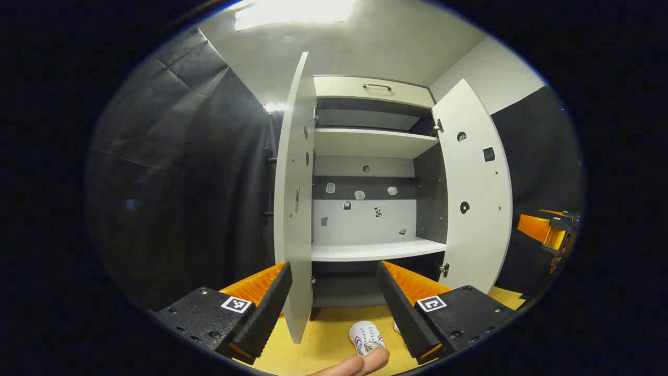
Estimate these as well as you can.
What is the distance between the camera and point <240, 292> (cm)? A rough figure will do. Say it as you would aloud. eight centimetres
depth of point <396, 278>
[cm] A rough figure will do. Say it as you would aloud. ten centimetres
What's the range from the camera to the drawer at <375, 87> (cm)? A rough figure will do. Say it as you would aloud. fifty-five centimetres
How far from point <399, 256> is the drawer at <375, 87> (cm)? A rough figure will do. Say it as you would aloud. seventy-one centimetres
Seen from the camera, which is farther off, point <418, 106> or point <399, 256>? point <418, 106>
